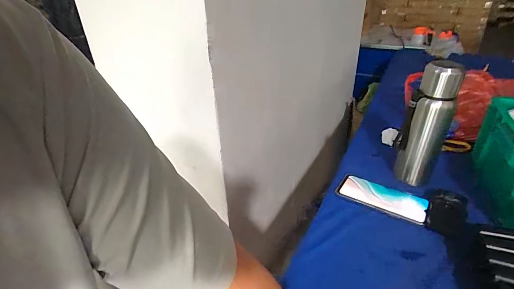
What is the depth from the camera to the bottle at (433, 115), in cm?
55.6
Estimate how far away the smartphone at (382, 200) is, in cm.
56.0
